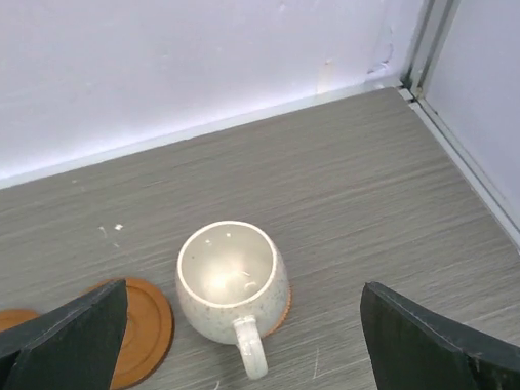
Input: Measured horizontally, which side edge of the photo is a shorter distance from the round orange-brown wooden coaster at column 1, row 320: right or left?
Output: left
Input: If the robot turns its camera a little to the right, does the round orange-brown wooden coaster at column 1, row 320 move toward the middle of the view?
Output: no
